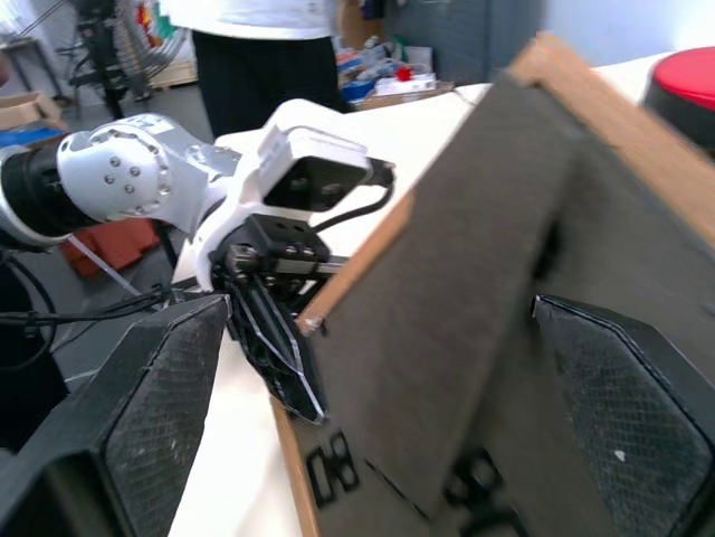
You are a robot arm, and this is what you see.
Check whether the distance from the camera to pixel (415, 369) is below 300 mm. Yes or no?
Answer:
Yes.
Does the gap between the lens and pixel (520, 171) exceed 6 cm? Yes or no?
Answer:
Yes.
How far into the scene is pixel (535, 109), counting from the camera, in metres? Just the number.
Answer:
0.113
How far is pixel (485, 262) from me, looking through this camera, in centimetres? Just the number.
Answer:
11.6
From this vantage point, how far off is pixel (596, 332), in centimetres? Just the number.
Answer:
7.9
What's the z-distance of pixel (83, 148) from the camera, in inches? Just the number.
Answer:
10.0
